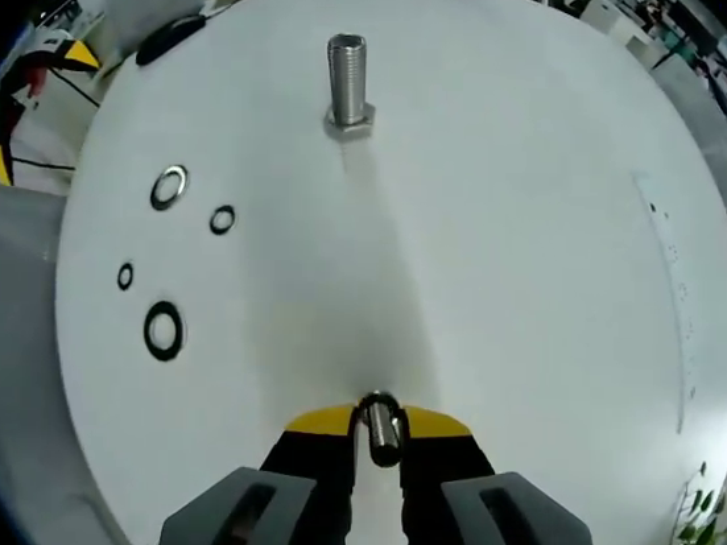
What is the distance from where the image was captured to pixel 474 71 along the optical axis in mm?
183

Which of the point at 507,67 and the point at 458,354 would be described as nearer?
the point at 458,354

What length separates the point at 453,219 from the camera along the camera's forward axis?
14.9 centimetres

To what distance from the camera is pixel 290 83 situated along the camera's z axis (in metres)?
0.175

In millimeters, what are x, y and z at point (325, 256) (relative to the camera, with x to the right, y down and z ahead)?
(-20, -8, 143)

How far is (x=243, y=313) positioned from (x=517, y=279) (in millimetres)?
151

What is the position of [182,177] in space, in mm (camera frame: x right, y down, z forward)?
(-123, -67, 155)

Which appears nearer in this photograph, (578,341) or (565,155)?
(578,341)

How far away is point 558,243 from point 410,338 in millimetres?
115

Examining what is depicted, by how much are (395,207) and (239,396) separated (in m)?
0.131

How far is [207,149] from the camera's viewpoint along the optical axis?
0.527 feet

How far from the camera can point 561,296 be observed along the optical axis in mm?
140

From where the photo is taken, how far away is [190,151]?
16.1 cm

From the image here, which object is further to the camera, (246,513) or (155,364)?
(155,364)

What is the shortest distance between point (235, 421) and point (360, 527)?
9.3cm

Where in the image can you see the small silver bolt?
[384, 436]

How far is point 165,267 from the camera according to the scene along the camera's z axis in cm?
14.1

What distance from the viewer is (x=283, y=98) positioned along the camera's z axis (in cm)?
17.1
